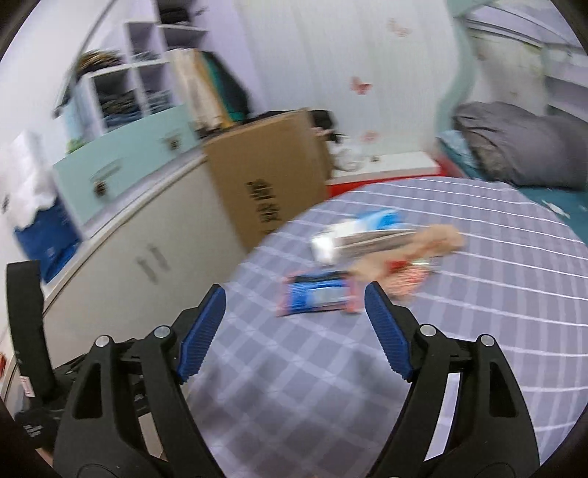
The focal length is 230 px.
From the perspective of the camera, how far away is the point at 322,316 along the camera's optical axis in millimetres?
217

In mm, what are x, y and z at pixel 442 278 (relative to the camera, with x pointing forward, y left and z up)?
(205, -159, -57)

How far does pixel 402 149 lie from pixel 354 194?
48.77 inches

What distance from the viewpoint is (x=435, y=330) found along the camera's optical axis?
0.228 ft

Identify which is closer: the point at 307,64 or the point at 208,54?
the point at 208,54

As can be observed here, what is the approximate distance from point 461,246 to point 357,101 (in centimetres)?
134.4

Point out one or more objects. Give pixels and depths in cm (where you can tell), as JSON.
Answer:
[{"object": "tall cardboard box", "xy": [271, 176], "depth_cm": 93.7}, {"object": "cream cabinet", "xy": [146, 257], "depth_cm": 66.5}, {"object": "grey pillow", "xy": [522, 146]}]

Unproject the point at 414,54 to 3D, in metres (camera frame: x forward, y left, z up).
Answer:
(0.960, -0.746, 1.075)

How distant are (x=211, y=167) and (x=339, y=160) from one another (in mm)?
736

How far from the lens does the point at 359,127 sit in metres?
1.364

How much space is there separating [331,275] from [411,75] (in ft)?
4.814

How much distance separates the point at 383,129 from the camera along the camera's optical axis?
1333mm

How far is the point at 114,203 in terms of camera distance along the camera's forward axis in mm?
632

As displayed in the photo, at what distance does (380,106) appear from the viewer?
4.090ft

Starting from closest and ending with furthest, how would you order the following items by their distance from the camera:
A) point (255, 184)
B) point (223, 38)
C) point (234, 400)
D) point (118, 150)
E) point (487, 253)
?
point (234, 400) → point (487, 253) → point (118, 150) → point (255, 184) → point (223, 38)

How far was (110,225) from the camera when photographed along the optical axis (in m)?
0.553

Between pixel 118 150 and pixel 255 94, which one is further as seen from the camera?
pixel 255 94

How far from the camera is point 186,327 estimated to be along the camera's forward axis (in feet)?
0.243
